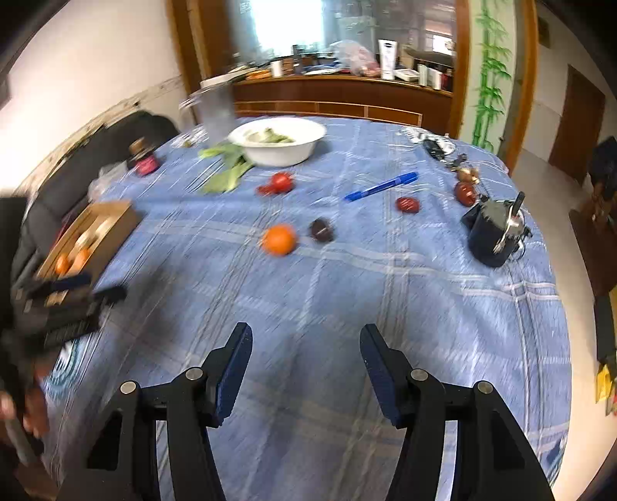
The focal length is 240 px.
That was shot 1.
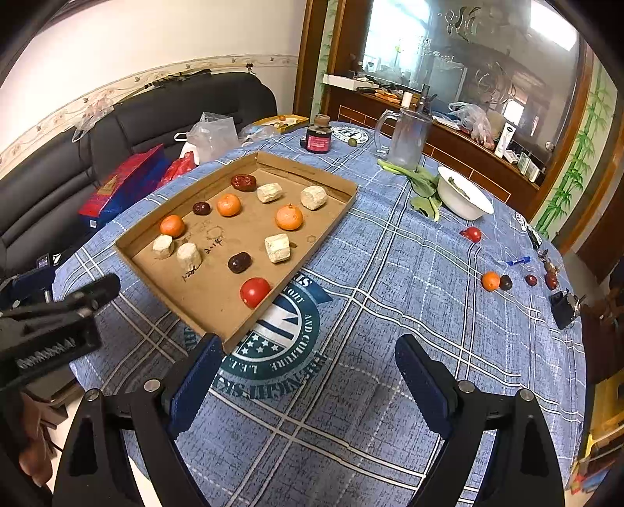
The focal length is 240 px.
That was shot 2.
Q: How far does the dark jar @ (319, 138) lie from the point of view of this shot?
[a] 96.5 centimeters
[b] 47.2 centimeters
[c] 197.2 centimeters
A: [b]
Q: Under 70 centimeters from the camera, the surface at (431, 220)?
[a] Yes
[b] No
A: [a]
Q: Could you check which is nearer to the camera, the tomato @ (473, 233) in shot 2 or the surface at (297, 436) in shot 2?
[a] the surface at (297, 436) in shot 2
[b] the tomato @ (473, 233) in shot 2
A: [a]
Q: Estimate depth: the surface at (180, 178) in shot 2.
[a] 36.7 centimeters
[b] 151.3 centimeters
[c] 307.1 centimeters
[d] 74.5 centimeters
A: [a]
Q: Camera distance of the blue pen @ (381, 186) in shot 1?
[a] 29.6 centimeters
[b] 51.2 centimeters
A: [a]
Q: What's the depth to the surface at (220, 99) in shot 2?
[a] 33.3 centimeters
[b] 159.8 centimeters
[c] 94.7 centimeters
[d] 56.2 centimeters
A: [c]
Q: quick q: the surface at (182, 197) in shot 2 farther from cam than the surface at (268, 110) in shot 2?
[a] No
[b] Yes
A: [a]
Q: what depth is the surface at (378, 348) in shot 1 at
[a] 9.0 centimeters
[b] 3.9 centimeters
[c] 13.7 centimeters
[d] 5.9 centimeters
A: [a]
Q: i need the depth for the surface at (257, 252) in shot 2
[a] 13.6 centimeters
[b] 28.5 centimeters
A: [b]
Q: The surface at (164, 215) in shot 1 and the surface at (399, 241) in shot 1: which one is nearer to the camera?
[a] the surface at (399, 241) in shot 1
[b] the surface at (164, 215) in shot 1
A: [a]
